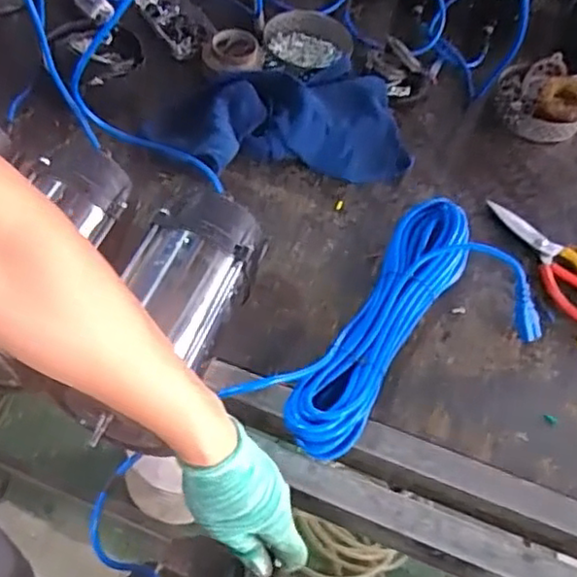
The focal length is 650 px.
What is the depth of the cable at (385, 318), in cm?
70.2
